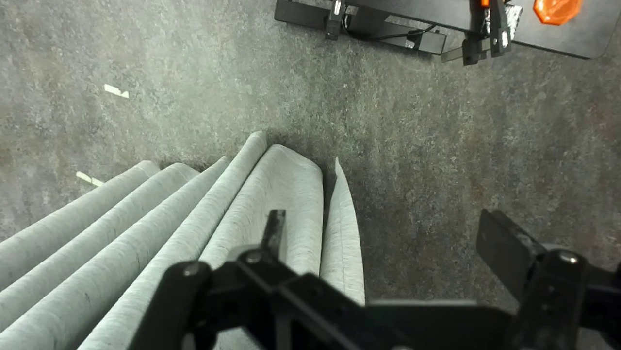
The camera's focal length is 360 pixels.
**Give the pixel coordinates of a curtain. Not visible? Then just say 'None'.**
(272, 194)

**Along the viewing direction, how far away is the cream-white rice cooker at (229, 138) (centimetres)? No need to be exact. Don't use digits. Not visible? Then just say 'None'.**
None

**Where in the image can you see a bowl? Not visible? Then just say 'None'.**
None

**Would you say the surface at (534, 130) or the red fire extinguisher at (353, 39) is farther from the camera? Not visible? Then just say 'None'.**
None

